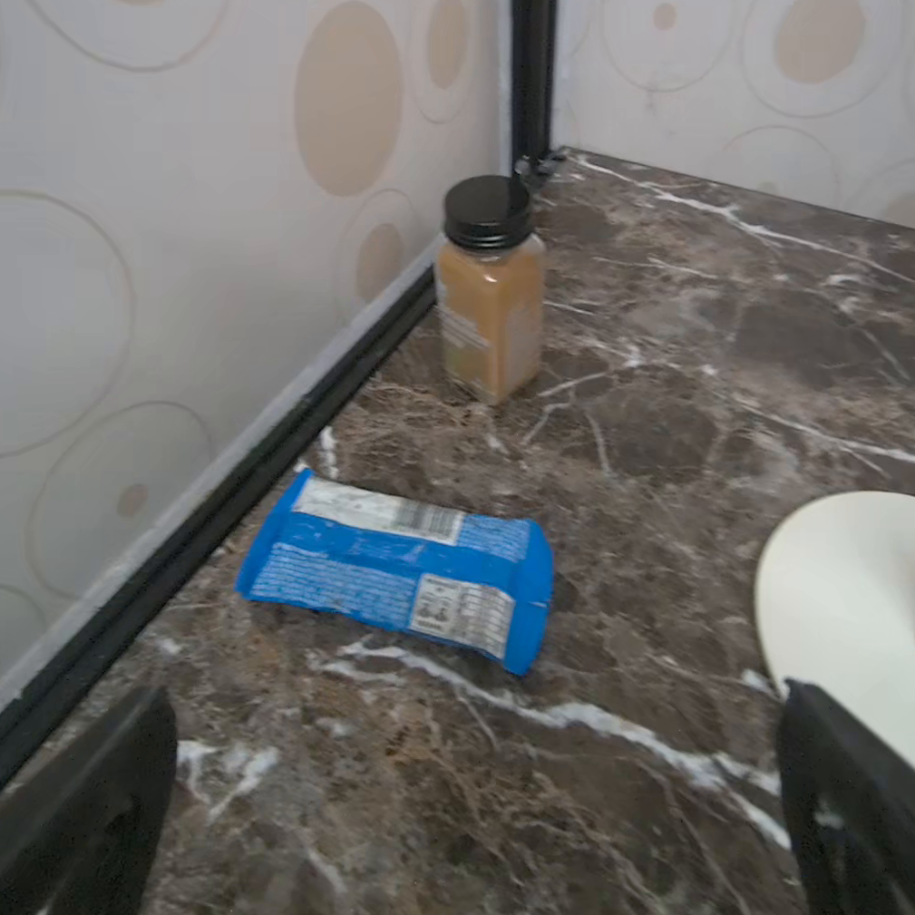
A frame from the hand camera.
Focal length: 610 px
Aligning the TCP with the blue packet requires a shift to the left.
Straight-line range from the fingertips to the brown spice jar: 8.2 in.
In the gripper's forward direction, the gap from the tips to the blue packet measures 5.2 in.
